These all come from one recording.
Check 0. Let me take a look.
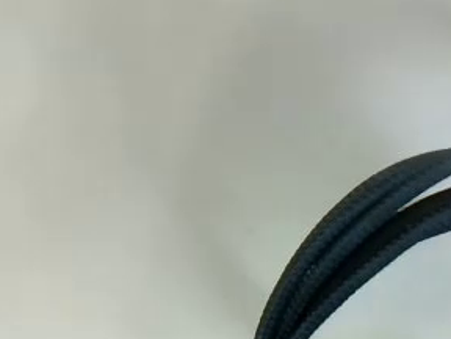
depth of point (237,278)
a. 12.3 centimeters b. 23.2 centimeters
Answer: b
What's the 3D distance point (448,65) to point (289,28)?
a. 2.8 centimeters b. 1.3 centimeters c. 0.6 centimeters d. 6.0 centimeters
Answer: d
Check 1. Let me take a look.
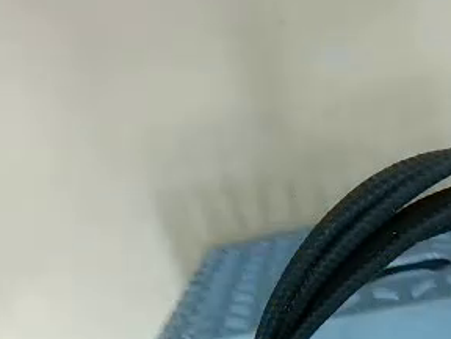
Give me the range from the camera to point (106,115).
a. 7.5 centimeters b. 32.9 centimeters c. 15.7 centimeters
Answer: b
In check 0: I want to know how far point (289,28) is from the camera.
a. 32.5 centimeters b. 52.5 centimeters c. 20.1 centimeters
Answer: c
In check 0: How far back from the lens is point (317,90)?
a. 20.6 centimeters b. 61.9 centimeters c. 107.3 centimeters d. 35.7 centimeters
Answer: a
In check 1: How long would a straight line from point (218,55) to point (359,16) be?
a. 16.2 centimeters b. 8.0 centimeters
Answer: b
